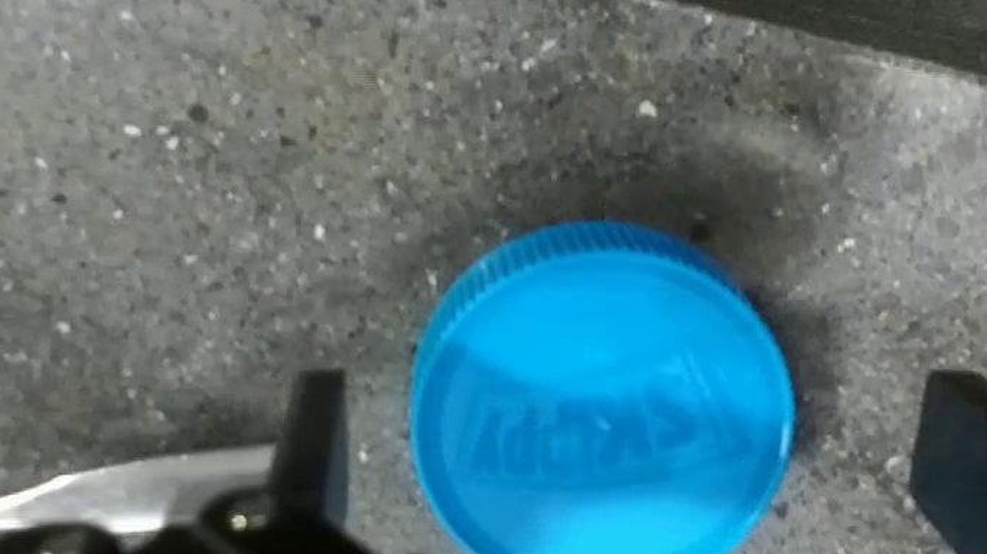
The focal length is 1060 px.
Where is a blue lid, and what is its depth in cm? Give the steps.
Location: (603, 391)
Endpoints: (410, 409), (792, 409)
Size in pixels = 792 - 410 = 382 px
Physical size ≈ 7.0 cm
Depth = focal length * physical size / size in pixels = 1060 * 7.0 / 382 = 19.4 cm
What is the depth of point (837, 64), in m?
0.196
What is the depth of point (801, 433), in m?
0.219
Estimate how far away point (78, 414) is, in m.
0.216
